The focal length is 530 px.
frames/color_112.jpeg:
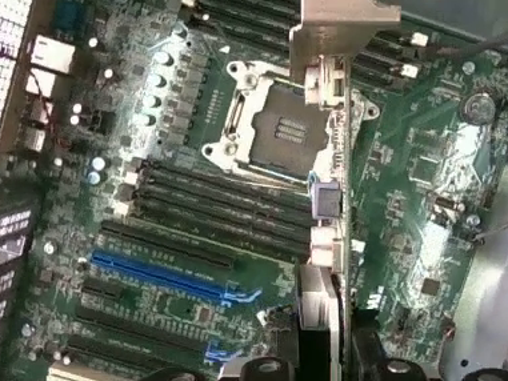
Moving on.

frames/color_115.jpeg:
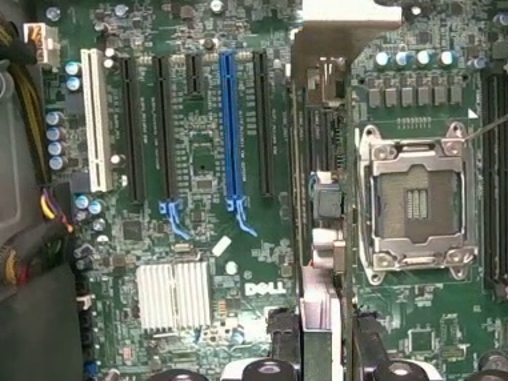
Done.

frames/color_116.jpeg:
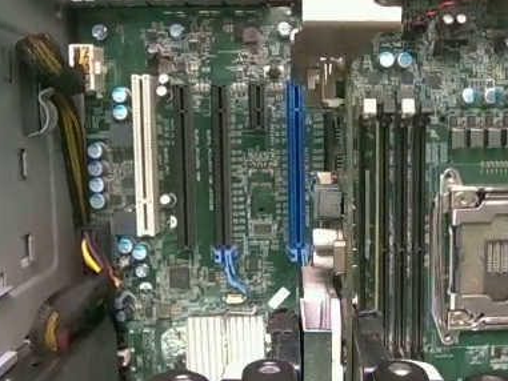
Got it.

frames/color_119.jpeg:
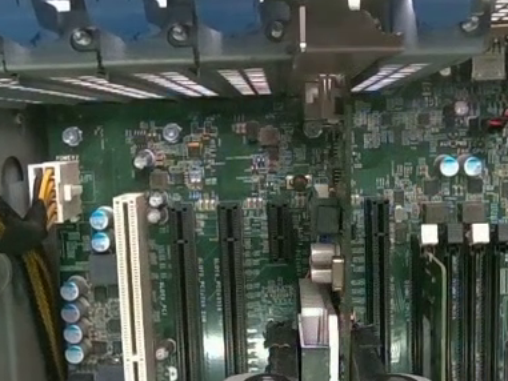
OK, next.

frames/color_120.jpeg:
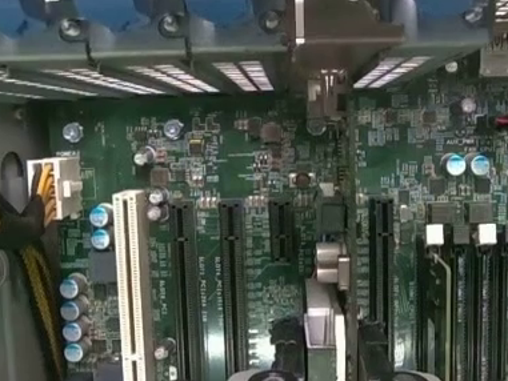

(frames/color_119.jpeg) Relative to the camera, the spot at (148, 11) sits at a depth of 100 millimeters.
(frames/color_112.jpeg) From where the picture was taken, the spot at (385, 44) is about 330 millimeters away.
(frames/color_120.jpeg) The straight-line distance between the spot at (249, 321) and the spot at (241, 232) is 39 millimeters.
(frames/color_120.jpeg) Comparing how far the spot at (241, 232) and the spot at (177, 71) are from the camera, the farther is the spot at (241, 232).
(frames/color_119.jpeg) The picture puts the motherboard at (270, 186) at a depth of 221 millimeters.
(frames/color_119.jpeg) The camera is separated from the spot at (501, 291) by 219 millimeters.
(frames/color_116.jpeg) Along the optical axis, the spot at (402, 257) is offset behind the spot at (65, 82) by 62 millimeters.
